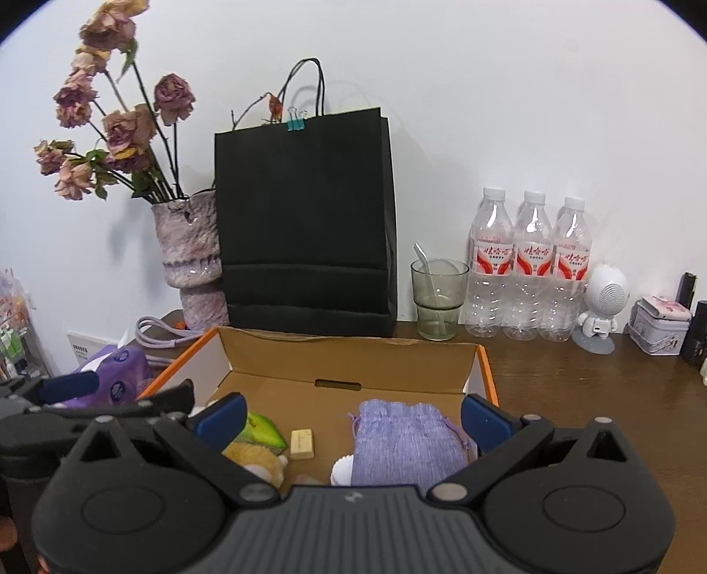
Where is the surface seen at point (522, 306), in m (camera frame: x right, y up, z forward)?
(0.257, 0.018, 0.461)

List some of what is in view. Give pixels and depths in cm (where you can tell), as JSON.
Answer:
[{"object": "green packet", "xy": [263, 433], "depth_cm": 29.4}, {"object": "black paper bag", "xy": [305, 217], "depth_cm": 41.5}, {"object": "tin", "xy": [661, 325]}, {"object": "spoon", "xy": [422, 254], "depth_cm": 50.9}, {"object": "small wooden block", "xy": [303, 444], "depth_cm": 30.3}, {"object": "open cardboard box", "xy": [354, 358], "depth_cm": 38.0}]

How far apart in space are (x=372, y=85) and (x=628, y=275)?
53.0cm

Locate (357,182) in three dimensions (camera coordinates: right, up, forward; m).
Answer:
(0.002, 0.163, 0.372)

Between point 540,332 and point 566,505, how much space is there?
1.667 feet

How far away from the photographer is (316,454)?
0.31 meters

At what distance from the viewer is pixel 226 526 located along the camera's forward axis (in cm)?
4.4

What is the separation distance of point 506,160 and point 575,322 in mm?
279

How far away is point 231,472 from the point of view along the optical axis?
61 mm

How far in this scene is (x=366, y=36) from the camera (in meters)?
0.36

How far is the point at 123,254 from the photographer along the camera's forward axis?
0.67m

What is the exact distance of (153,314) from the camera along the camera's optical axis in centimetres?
72.7

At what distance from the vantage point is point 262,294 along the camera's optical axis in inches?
18.76

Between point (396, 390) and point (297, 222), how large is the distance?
0.822 ft

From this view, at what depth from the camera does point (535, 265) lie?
1.364 ft

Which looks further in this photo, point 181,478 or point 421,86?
point 421,86

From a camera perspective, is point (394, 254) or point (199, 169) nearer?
point (394, 254)

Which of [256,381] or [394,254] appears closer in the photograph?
[256,381]
